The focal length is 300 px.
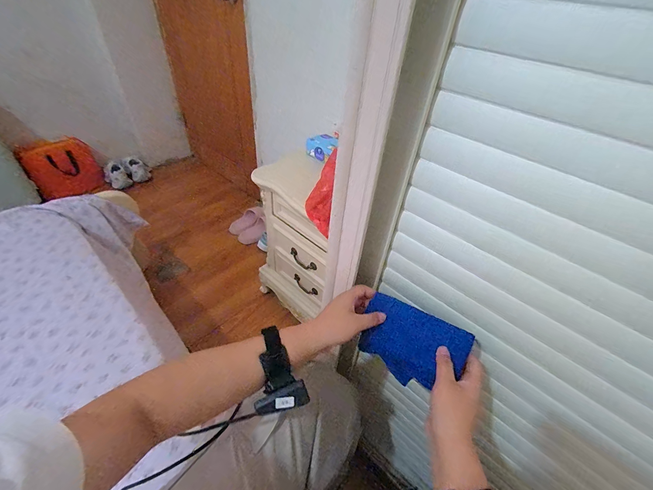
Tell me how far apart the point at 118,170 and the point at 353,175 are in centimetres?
196.0

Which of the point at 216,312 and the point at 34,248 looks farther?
the point at 216,312

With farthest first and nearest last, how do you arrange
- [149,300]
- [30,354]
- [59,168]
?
[59,168] → [149,300] → [30,354]

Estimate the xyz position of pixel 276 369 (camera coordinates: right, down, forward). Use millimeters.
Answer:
(-68, 168, 403)

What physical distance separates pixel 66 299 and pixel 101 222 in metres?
0.450

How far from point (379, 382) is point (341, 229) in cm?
46.4

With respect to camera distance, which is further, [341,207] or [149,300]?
[149,300]

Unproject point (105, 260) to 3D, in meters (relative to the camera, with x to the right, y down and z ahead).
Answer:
(-0.826, 0.056, 1.116)

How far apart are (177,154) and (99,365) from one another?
1734mm

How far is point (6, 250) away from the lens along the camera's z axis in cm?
84.4

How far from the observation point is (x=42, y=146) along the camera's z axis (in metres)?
1.468

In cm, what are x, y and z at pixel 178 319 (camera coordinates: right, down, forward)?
(-70.0, 35.3, 141.8)

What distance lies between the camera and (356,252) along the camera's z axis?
18.36 inches

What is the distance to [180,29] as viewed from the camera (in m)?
1.222

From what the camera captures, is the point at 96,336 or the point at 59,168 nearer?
the point at 96,336

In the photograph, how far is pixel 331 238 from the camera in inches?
19.05

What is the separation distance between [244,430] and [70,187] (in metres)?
2.054

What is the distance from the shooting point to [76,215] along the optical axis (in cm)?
106.1

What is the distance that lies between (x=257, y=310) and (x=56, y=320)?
0.782m

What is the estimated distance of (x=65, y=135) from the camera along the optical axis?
4.892 ft

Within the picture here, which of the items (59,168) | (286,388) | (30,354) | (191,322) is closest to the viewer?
(286,388)

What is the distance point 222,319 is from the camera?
1410 millimetres

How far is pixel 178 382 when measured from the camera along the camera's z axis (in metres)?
0.360
